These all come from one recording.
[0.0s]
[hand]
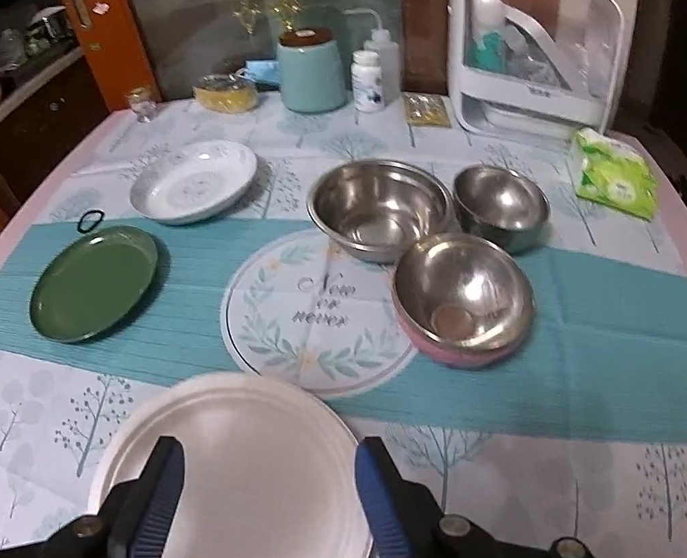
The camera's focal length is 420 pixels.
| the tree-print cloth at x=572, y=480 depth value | 27.5 cm. |
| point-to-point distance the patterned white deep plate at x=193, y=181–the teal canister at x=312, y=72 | 26.3 cm. |
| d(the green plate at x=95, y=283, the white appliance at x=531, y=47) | 64.6 cm. |
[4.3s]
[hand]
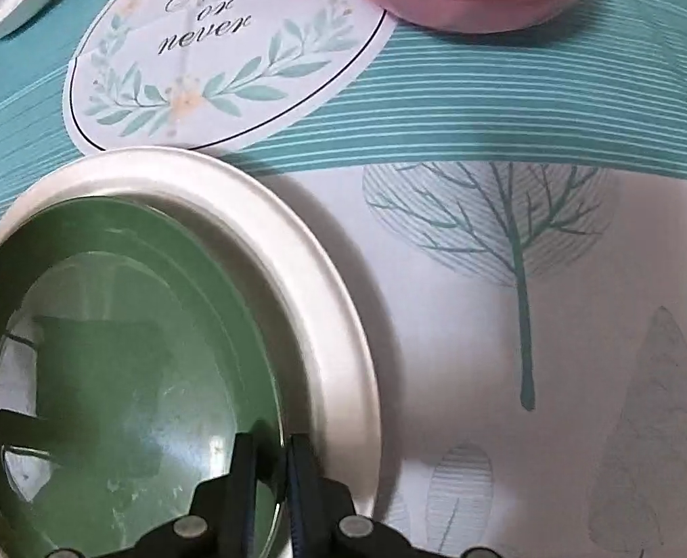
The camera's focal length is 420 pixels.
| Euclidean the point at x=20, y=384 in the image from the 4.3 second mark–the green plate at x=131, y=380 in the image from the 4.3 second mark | 7.0 cm. |
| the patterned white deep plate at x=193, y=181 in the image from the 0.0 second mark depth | 53.9 cm. |
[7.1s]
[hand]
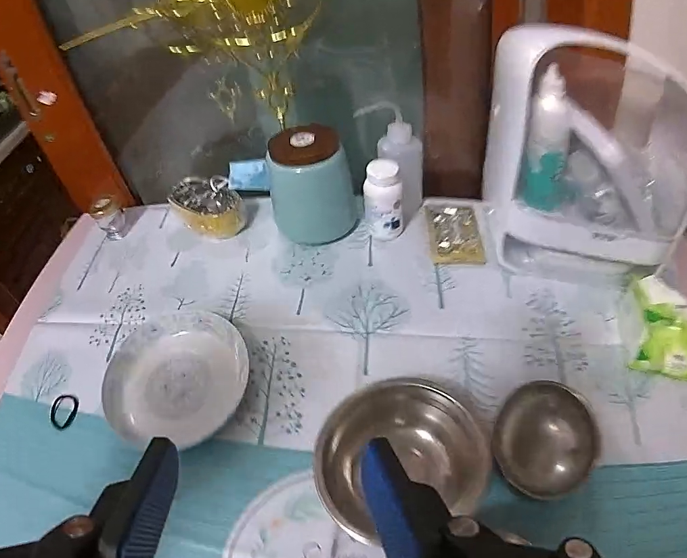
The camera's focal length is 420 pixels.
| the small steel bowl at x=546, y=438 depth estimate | 33.0 cm. |
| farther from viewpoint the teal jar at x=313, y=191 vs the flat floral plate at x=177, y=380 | The teal jar. |
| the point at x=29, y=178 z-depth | 120.8 cm. |
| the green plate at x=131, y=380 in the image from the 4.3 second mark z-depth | 13.3 cm. |
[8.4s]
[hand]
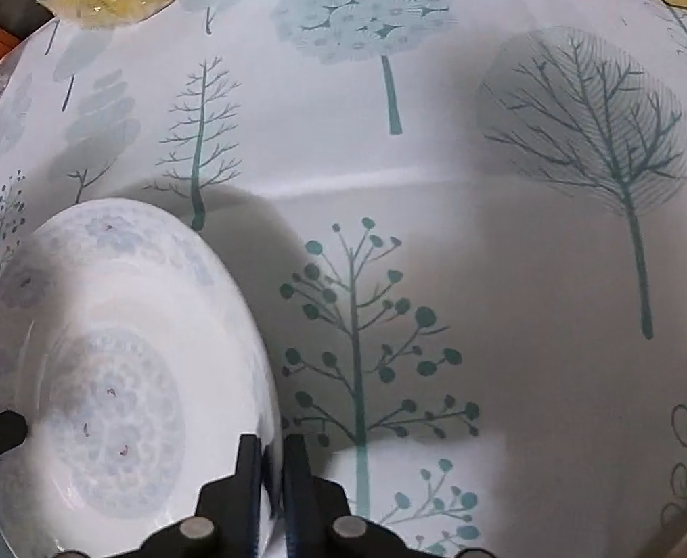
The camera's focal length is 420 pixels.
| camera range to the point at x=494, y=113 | 13.7 cm. |
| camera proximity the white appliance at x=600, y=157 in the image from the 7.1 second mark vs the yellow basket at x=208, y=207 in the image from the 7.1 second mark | The white appliance. |
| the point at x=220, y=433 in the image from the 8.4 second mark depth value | 13.0 cm. |
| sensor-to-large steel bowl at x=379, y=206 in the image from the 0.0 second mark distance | 47.2 cm. |
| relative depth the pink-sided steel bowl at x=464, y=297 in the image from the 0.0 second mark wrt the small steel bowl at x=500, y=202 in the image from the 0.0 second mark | -8.6 cm. |
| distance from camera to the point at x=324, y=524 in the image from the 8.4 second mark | 7.5 cm. |
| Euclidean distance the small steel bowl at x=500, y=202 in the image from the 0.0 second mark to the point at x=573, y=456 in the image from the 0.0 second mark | 27.4 cm. |
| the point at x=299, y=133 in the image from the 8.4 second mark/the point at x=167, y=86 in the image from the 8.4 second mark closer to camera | The point at x=299, y=133 in the image from the 8.4 second mark. |
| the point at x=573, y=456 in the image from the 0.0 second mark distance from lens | 28.9 cm. |
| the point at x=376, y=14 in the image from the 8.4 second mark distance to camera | 15.9 cm. |
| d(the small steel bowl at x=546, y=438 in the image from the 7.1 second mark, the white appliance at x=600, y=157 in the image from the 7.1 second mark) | 27.3 cm. |
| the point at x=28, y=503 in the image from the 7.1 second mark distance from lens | 32.0 cm. |
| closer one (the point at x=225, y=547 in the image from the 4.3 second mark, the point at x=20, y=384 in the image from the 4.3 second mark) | The point at x=225, y=547 in the image from the 4.3 second mark. |
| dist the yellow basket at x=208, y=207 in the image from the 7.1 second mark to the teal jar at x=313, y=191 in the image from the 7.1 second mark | 16.9 cm. |
